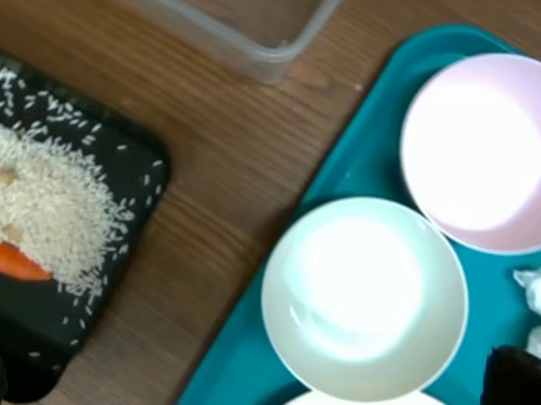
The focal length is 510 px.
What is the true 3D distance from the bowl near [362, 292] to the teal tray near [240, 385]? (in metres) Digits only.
0.103

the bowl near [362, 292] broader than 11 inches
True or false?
false

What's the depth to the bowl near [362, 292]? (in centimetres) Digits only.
32.9

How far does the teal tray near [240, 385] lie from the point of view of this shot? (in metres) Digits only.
0.339

